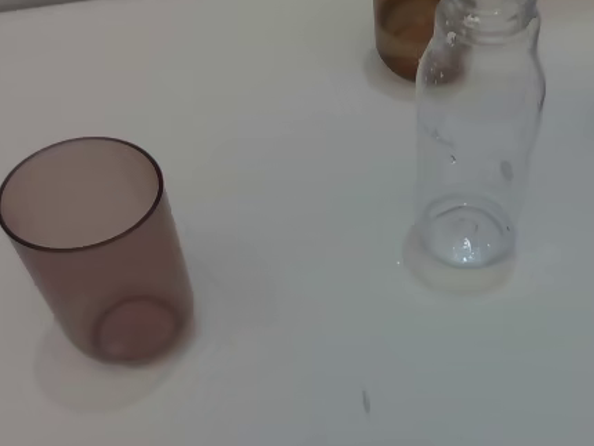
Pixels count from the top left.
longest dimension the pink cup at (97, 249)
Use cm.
11.2 centimetres.
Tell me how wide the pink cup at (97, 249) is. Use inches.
2.6 inches.
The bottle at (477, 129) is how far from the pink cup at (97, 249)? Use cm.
18.0 centimetres.
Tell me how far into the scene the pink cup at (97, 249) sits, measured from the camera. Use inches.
13.7 inches.
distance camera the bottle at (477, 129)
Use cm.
40.1 centimetres.
